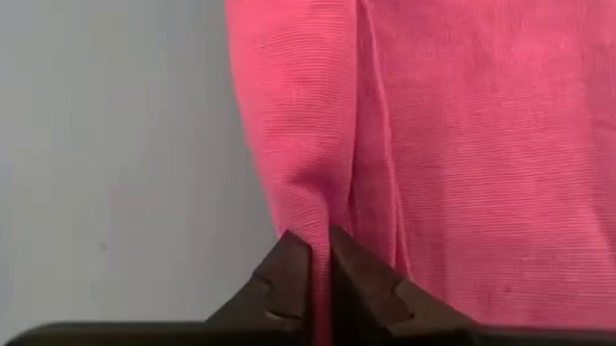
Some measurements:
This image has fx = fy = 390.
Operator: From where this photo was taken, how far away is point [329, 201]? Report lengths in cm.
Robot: 10.8 centimetres, roughly.
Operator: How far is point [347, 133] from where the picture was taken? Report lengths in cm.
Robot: I'd say 10.9 centimetres.
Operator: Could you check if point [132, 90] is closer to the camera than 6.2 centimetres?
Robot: No
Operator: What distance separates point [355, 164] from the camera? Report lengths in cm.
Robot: The camera is 12.1 centimetres from point [355, 164].
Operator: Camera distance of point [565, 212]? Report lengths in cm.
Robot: About 11.5 centimetres from the camera.
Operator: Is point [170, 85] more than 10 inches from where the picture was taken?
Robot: No
